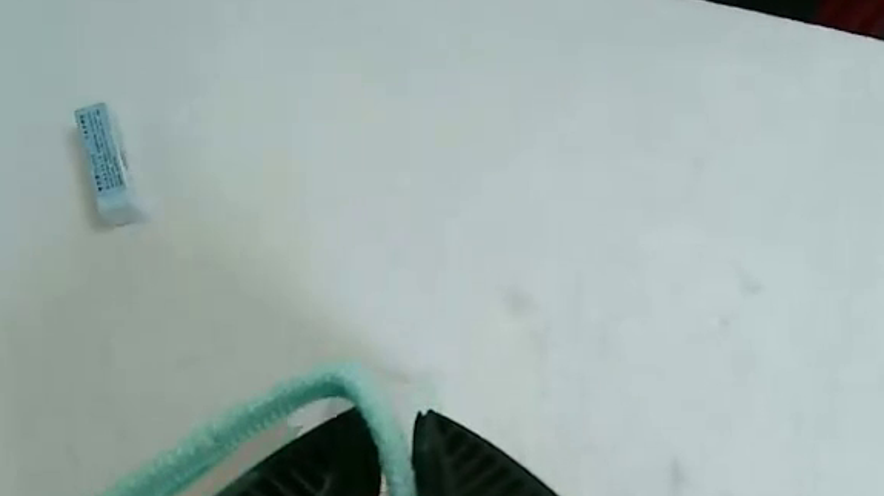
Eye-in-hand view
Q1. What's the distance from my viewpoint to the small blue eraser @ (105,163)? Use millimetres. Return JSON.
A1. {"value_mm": 337}

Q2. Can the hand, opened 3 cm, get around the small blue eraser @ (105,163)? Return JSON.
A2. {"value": true}

